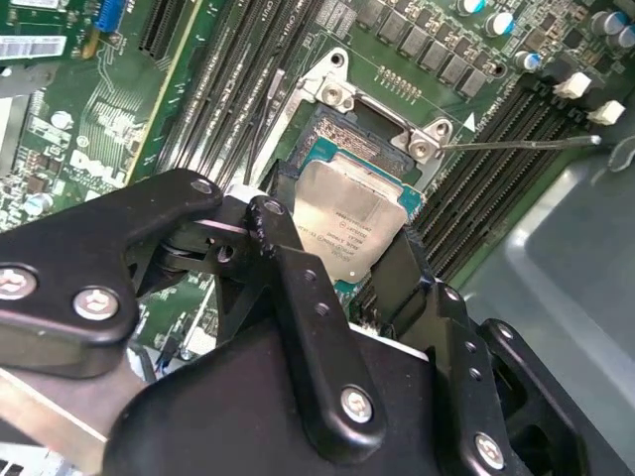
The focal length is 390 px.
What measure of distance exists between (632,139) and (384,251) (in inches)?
4.60

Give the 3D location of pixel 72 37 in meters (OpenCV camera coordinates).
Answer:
(-0.088, -0.071, 0.140)

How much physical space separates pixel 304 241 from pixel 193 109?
0.078 meters

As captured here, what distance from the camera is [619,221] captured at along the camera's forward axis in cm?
15.6

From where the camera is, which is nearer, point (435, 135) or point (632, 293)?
point (632, 293)

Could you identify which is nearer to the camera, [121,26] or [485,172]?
[121,26]

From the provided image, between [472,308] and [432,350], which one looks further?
[472,308]

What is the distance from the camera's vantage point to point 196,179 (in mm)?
109

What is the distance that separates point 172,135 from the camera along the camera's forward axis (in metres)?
0.176

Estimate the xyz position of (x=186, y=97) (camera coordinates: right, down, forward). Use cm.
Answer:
(-5.6, -5.9, 16.9)

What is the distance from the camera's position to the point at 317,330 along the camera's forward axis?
7.4 cm

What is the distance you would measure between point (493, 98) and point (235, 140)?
118mm

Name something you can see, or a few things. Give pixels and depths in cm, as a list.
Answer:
- cpu (356, 221): 14.9 cm
- black-framed socket (342, 123): 17.4 cm

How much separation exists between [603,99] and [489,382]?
140mm

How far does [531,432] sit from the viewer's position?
9.7cm

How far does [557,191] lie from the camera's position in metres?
0.192

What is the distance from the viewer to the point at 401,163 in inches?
7.20

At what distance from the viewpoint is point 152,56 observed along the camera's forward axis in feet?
0.514
